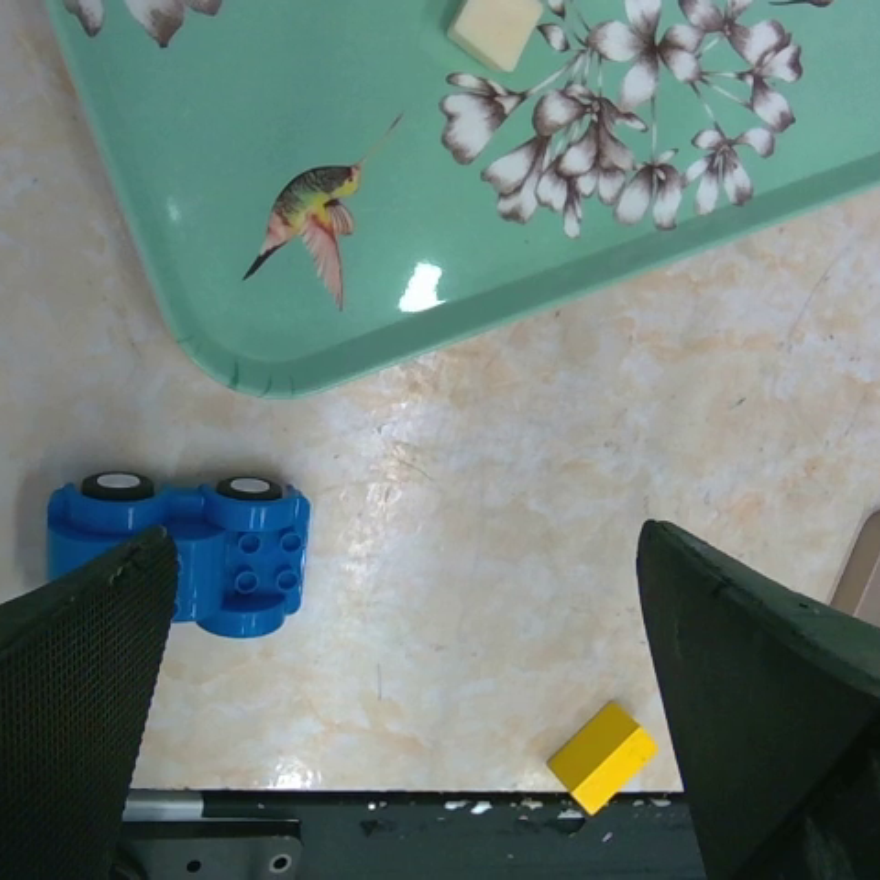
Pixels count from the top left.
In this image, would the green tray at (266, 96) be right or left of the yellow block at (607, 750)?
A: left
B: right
A
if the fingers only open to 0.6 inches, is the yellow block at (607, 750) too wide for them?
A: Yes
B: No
A
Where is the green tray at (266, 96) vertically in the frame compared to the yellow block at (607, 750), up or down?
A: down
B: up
B
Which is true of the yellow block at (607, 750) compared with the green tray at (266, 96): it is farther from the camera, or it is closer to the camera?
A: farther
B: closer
A
